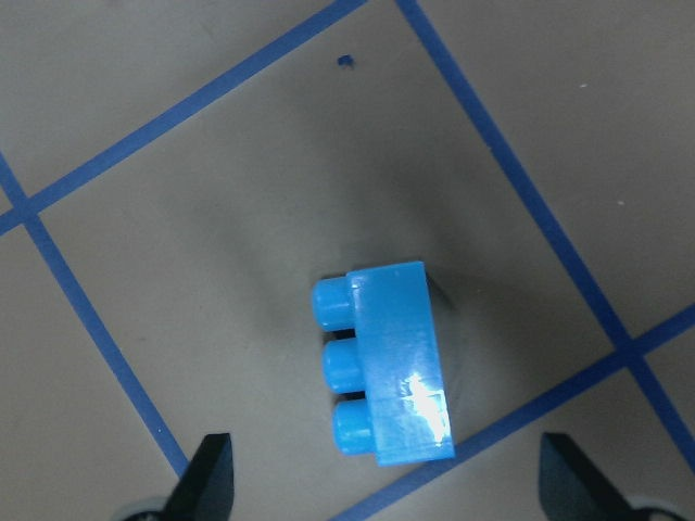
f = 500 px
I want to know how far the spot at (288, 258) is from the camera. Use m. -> 0.27m
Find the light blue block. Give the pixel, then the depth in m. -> (392, 369), 0.23m
